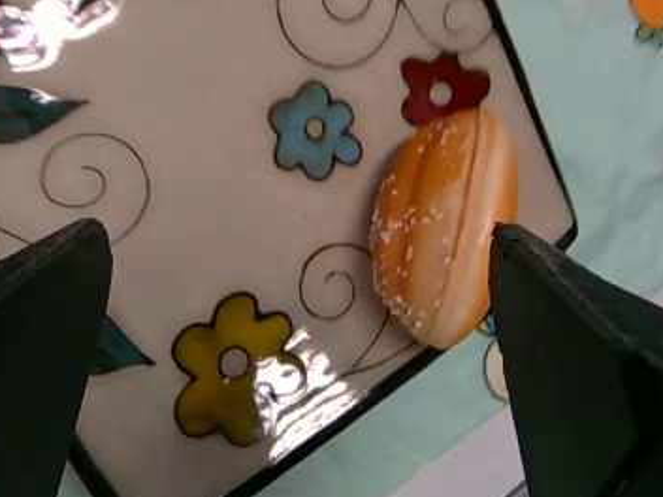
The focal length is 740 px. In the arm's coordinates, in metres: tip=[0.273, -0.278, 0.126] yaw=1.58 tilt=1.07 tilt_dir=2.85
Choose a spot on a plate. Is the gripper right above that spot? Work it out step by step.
Plate: at (176, 25)
Going straight down, the gripper lands at: (156, 237)
Offset right in the image ≈ 0.004 m
Offset up in the image ≈ 0.070 m
Image right, in the arm's axes = (cos(yaw), sin(yaw)) = (cos(1.58), sin(1.58)) = (-0.009, 1.000)
Image up, in the arm's axes = (-sin(yaw), cos(yaw)) = (-1.000, -0.009)
Move = offset right × image right + offset up × image up = 0.004 × (-0.009, 1.000) + 0.070 × (-1.000, -0.009) = (-0.070, 0.003) m
Goal = tip + move = (0.273, -0.278) + (-0.070, 0.003) = (0.203, -0.275) m
Length of the move = √((-0.070)² + 0.003²) = 0.070 m
Lined up (within 0.02 m)? 0.070 ≥ 0.02, so no
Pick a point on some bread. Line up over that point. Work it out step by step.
Bread: at (447, 187)
Going straight down, the gripper lands at: (156, 237)
Offset right in the image ≈ 0.081 m
Offset up in the image ≈ 0.016 m
Image right, in the arm's axes = (cos(yaw), sin(yaw)) = (cos(1.58), sin(1.58)) = (-0.009, 1.000)
Image up, in the arm's axes = (-sin(yaw), cos(yaw)) = (-1.000, -0.009)
Move = offset right × image right + offset up × image up = 0.081 × (-0.009, 1.000) + 0.016 × (-1.000, -0.009) = (-0.017, 0.081) m
Goal = tip + move = (0.273, -0.278) + (-0.017, 0.081) = (0.256, -0.197) m
Length of the move = √((-0.017)² + 0.081²) = 0.083 m
Already lined up (within 0.02 m)? 0.083 ≥ 0.02, so no
